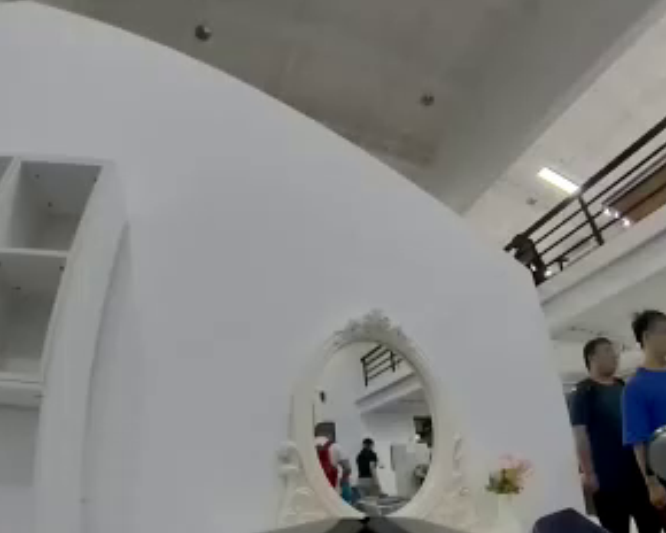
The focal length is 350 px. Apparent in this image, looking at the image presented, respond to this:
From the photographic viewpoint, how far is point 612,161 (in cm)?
316.3

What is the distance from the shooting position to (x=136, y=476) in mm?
727

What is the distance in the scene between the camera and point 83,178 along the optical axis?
34.73 inches

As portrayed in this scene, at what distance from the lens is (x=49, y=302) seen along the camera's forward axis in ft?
2.643

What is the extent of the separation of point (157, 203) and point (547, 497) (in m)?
1.914

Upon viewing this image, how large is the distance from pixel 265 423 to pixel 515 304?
1329mm

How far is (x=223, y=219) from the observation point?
1.226 meters

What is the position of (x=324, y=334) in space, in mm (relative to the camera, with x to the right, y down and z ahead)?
(-28, 223, 1132)

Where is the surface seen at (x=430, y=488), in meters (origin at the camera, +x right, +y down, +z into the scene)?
(0.308, 0.698, 0.925)

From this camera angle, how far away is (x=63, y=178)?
0.867 meters

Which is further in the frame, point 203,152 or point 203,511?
point 203,152

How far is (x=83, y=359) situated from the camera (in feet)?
2.507

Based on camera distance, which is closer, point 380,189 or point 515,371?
point 515,371

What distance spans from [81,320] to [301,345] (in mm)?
630

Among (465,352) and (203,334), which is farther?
(465,352)

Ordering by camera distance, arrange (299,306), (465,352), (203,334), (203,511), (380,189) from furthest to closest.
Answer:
(380,189), (465,352), (299,306), (203,334), (203,511)

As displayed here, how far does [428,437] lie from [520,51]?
15.081 ft

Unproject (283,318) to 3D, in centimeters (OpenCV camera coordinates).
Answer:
(-16.1, 16.5, 111.2)

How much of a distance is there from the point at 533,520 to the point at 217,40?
16.793 ft

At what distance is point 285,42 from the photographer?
12.897 ft

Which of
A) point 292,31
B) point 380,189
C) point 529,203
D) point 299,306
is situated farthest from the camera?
point 529,203

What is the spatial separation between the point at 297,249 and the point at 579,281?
3309mm

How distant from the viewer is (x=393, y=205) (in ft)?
5.246
